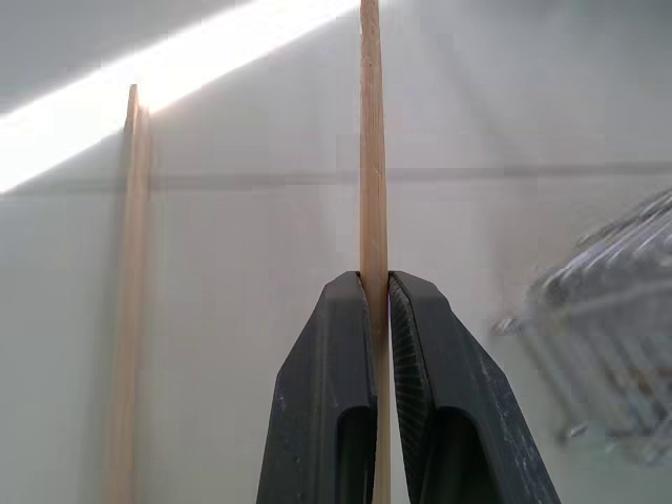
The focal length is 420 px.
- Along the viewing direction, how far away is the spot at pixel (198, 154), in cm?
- 17.2 centimeters
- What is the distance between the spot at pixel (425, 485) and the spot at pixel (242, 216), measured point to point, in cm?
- 12.6 centimeters
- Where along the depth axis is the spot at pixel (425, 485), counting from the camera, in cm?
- 6.6 centimeters
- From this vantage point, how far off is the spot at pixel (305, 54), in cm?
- 21.1 centimeters
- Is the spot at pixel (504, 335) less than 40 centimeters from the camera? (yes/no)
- yes
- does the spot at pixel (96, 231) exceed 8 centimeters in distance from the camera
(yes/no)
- yes
